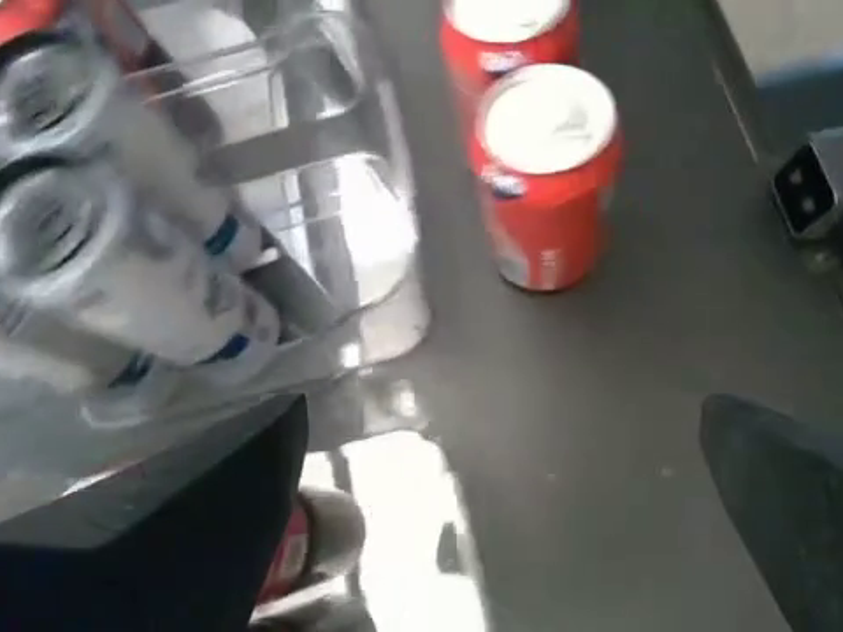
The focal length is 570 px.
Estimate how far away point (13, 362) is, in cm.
23.8
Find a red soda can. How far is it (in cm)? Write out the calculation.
Position in the image: (501, 35)
Opposite edges: (445, 57), (576, 57)
Size in the image = 576 - 445 = 131 px
True size: about 6.3 cm
Depth = focal length * true size / size in the image = 570 * 6.3 / 131 = 27.4 cm
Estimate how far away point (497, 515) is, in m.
0.306
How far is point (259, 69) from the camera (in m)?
0.421
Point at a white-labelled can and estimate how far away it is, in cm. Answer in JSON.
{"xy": [53, 102], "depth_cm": 22.5}
